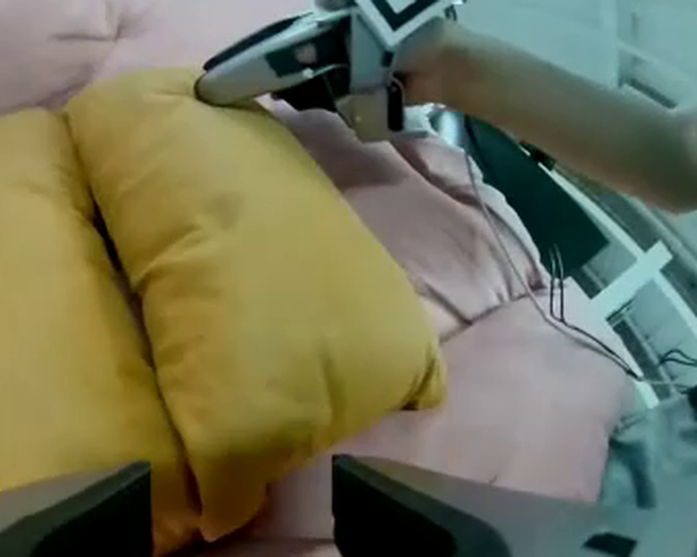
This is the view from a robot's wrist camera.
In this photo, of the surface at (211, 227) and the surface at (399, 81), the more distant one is the surface at (399, 81).
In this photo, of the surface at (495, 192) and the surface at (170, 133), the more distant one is the surface at (495, 192).
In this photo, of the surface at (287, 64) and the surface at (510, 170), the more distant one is the surface at (510, 170).
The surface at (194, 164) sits 15.7 centimeters from the camera.
